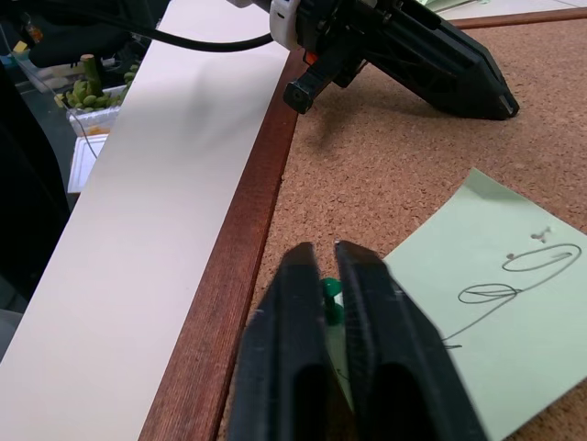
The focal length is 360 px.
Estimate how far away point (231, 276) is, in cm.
11.5
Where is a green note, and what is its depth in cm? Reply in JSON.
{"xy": [493, 268], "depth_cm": 10.3}
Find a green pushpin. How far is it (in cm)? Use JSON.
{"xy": [331, 285], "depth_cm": 9.8}
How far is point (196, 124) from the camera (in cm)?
22.1
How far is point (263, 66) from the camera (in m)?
0.273
